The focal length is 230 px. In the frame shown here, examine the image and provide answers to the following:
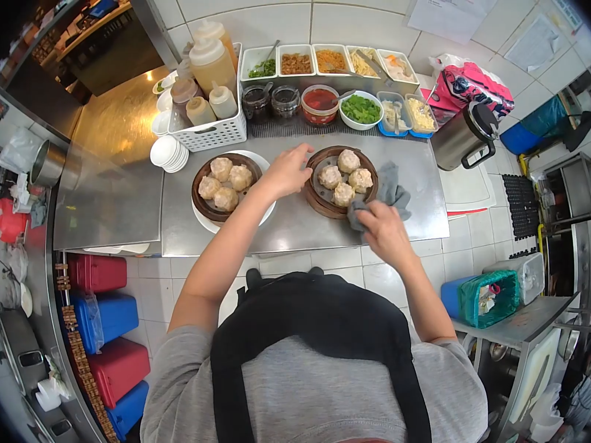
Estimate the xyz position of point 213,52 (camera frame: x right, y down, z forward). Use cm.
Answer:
(-15.2, -30.9, 30.8)

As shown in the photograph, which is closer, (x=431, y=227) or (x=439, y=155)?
(x=431, y=227)

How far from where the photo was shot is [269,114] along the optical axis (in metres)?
0.492

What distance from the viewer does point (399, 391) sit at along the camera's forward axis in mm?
152

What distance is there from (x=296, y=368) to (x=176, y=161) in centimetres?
47.6

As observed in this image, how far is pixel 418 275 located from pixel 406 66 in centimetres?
54.9

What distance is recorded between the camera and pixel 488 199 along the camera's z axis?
598 mm

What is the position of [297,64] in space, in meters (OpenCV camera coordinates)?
(0.002, -0.414, 0.493)

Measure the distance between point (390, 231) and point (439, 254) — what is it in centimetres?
122.3

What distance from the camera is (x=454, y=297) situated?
1034 millimetres

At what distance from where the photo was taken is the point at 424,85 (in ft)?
1.724

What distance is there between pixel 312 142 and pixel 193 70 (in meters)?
0.314

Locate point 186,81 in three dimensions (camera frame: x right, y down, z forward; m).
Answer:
(-0.223, -0.284, 0.356)

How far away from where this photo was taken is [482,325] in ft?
2.602

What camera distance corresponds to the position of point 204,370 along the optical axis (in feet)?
0.550

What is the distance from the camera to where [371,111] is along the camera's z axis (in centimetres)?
47.0

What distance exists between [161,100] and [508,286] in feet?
6.010

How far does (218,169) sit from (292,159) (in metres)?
0.162

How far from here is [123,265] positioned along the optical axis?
3.982 feet
